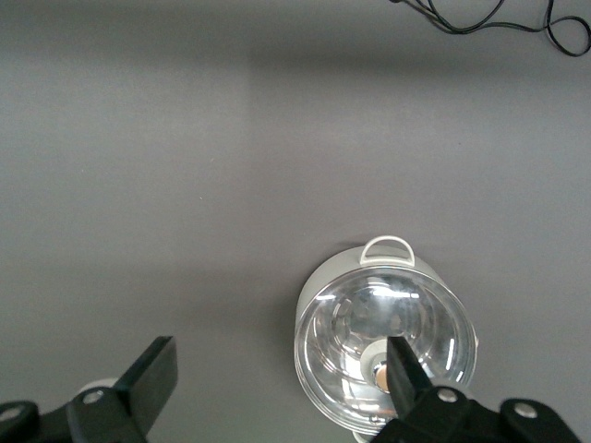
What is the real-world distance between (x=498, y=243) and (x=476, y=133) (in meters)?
0.181

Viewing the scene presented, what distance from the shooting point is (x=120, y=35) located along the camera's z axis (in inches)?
22.02

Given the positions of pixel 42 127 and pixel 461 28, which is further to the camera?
pixel 42 127

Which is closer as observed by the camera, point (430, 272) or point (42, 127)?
point (430, 272)

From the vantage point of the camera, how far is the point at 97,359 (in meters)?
0.637

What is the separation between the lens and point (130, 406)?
11.4cm

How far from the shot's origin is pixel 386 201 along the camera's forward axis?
0.575m

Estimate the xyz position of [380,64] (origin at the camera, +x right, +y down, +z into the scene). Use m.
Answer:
(0.127, -0.245, 0.547)

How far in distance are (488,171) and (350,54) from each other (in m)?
0.283

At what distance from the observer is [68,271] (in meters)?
0.617

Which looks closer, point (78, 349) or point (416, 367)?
point (416, 367)

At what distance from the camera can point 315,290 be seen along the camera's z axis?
50.1 cm

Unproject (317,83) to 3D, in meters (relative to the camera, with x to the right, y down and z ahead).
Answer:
(0.030, -0.217, 0.556)

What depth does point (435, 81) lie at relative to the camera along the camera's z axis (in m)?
0.547

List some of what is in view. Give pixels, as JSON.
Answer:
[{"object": "pot", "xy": [386, 345]}]

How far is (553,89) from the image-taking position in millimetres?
541

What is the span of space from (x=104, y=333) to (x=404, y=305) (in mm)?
522

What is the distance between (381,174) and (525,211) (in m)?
0.239
